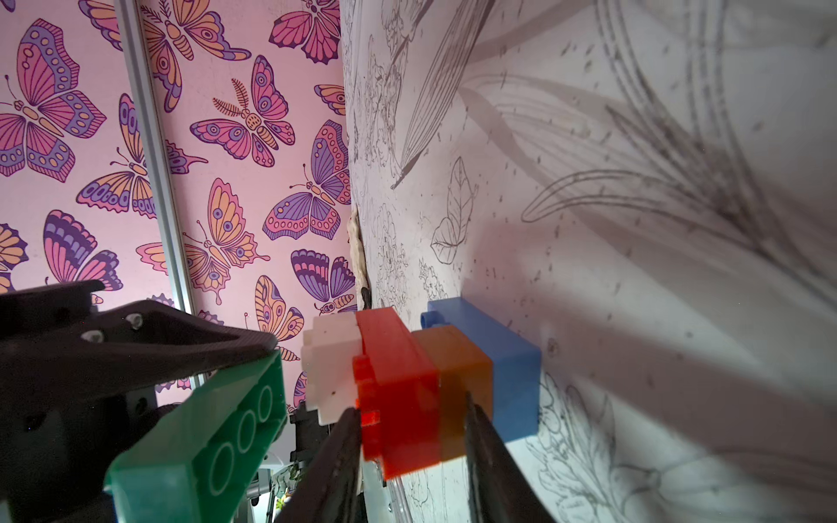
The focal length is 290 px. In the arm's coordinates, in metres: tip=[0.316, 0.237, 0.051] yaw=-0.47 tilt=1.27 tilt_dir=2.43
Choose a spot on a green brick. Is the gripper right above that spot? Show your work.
Green brick: pixel (181, 478)
Where the gripper would land: (413, 423)
Error right in the picture ~ 0.002 m
Error up in the picture ~ 0.002 m
Picture right, in the arm's axes = (cos(yaw), sin(yaw)) = (cos(-0.47), sin(-0.47)) = (0.892, -0.453)
Picture up, in the arm's axes = (-sin(yaw), cos(yaw)) = (0.453, 0.892)
Move = error right * picture right + error up * picture up = 0.002 * (0.892, -0.453) + 0.002 * (0.453, 0.892) = (0.003, 0.001) m
New position = tip + move = (0.316, 0.237) + (0.003, 0.001) = (0.319, 0.238) m
Length of the move = sqrt(0.003**2 + 0.001**2) = 0.003 m
Lined up (within 0.02 m)? 0.003 < 0.02, so yes
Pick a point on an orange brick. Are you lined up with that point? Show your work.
Orange brick: pixel (463, 364)
Where the gripper would land: (413, 423)
Error right in the picture ~ 0.000 m
Error up in the picture ~ 0.018 m
Picture right, in the arm's axes = (cos(yaw), sin(yaw)) = (cos(-0.47), sin(-0.47)) = (0.892, -0.453)
Picture up, in the arm's axes = (-sin(yaw), cos(yaw)) = (0.453, 0.892)
Move = error right * picture right + error up * picture up = 0.000 * (0.892, -0.453) + 0.018 * (0.453, 0.892) = (0.008, 0.016) m
New position = tip + move = (0.316, 0.237) + (0.008, 0.016) = (0.324, 0.253) m
Length of the move = sqrt(0.008**2 + 0.016**2) = 0.018 m
Lined up (within 0.02 m)? 0.018 < 0.02, so yes
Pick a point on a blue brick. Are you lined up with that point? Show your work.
Blue brick: pixel (515, 356)
Where the gripper would land: (413, 423)
Error right in the picture ~ 0.001 m
Error up in the picture ~ 0.017 m
Picture right, in the arm's axes = (cos(yaw), sin(yaw)) = (cos(-0.47), sin(-0.47)) = (0.892, -0.453)
Picture up, in the arm's axes = (-sin(yaw), cos(yaw)) = (0.453, 0.892)
Move = error right * picture right + error up * picture up = 0.001 * (0.892, -0.453) + 0.017 * (0.453, 0.892) = (0.009, 0.015) m
New position = tip + move = (0.316, 0.237) + (0.009, 0.015) = (0.325, 0.252) m
Length of the move = sqrt(0.009**2 + 0.015**2) = 0.017 m
Lined up (within 0.02 m)? 0.017 < 0.02, so yes
